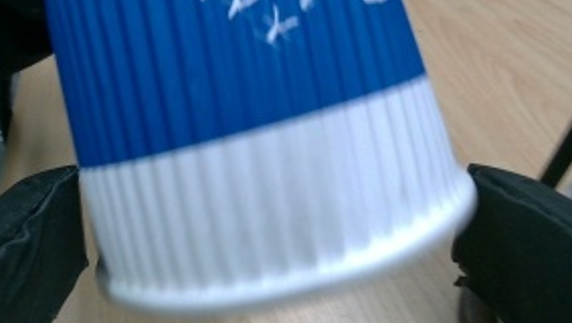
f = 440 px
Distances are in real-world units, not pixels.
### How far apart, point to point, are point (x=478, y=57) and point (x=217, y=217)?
~34.4 cm.

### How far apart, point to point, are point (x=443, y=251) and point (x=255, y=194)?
~19.5 cm.

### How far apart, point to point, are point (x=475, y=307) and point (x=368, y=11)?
~17.3 cm.

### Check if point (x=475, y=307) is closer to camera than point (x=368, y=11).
No.

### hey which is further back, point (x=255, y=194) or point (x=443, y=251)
Point (x=443, y=251).

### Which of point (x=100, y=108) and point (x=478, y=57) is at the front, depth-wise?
Point (x=100, y=108).

